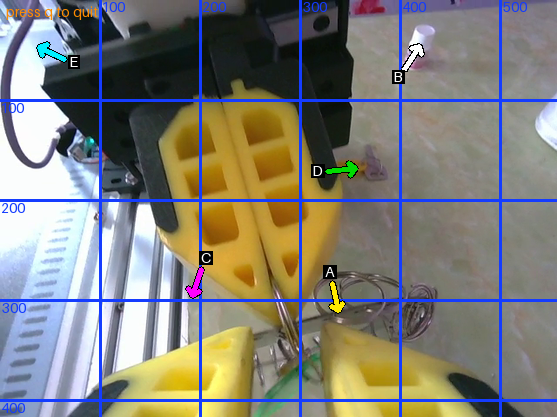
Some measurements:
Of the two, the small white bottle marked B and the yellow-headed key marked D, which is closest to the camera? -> the yellow-headed key
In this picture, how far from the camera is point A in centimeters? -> 27.0 cm
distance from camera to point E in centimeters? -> 51.6 cm
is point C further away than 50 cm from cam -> no
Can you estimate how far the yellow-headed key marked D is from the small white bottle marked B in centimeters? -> 21.3 cm
